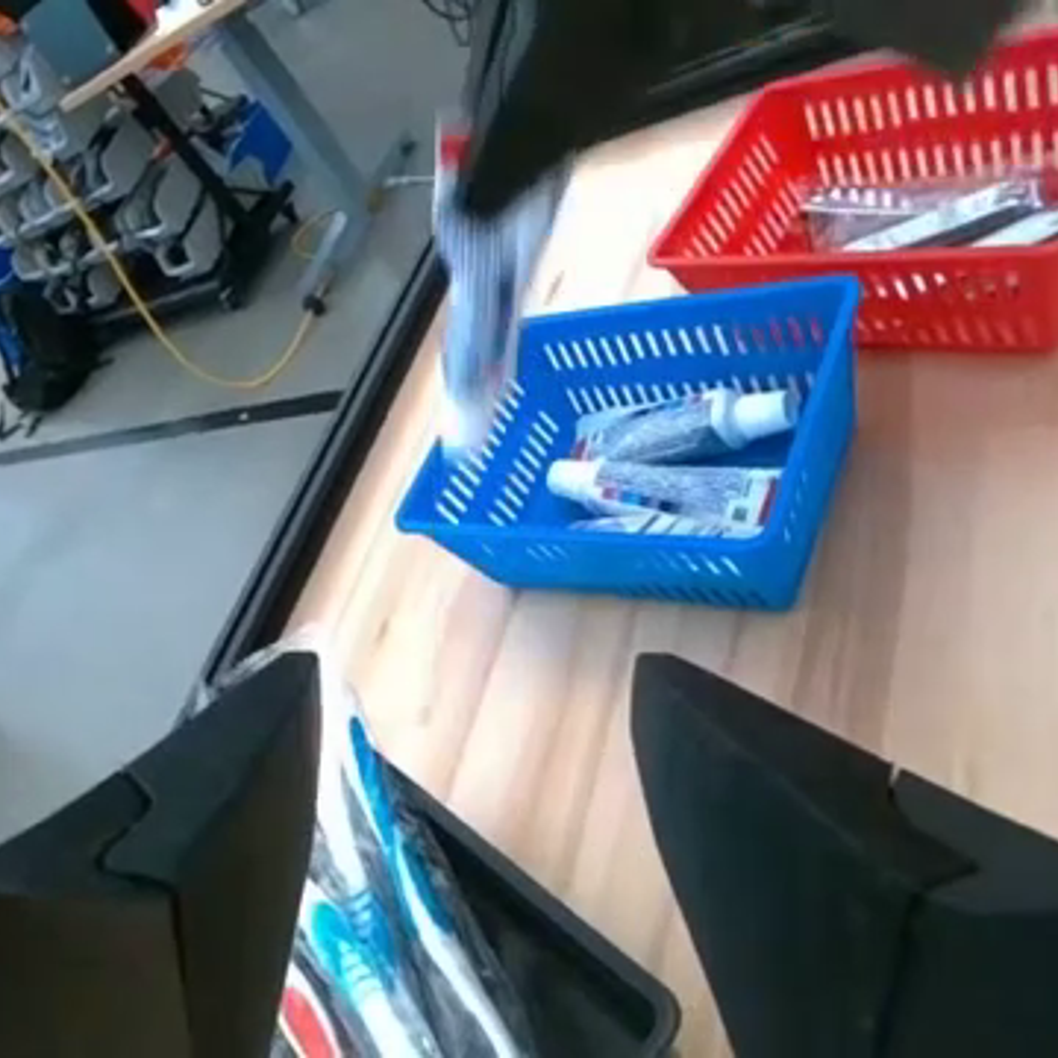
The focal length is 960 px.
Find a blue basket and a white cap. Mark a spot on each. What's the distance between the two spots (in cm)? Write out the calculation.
Blue basket: at (756, 336), depth: about 35.0 cm
White cap: at (762, 412), depth: about 35.1 cm
Offset in the image plane: about 2.8 cm
Depth offset = 35.1 - 35.0 = 0.1 cm
Distance = sqrt(offset in the image plane^2 + depth offset^2) = sqrt(2.8^2 + 0.1^2) = 2.8 cm
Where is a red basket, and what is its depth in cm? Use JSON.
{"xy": [1056, 107], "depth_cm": 34.4}
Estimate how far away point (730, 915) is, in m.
0.082
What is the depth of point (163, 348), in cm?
329.9
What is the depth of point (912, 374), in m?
0.347
